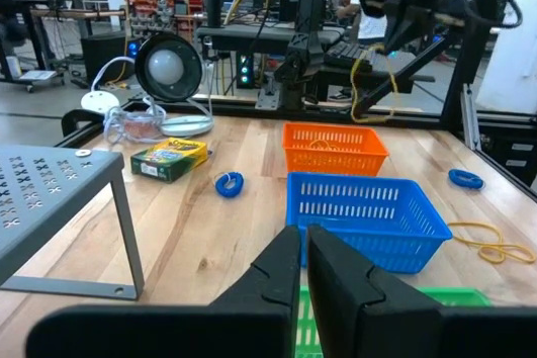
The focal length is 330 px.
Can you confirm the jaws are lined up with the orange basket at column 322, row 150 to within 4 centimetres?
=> no
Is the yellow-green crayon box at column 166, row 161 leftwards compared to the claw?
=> yes
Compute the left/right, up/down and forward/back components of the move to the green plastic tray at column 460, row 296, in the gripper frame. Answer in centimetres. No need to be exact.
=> It's 12 centimetres right, 10 centimetres down and 10 centimetres forward.
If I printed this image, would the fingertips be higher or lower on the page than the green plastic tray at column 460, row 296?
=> The fingertips are higher in the image.
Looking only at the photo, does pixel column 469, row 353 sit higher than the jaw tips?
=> No.
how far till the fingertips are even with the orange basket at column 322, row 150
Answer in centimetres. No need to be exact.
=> 35 centimetres from the fingertips.
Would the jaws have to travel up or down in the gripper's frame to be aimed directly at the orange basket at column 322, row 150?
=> In the gripper frame, the vertical direction toward the orange basket at column 322, row 150 is down.
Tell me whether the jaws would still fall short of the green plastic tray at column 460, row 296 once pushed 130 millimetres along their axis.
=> no
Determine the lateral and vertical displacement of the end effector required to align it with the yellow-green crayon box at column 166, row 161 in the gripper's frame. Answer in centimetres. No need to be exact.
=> Go 17 centimetres left and 8 centimetres down.
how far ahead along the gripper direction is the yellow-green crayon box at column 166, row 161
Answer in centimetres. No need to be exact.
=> Something like 35 centimetres.
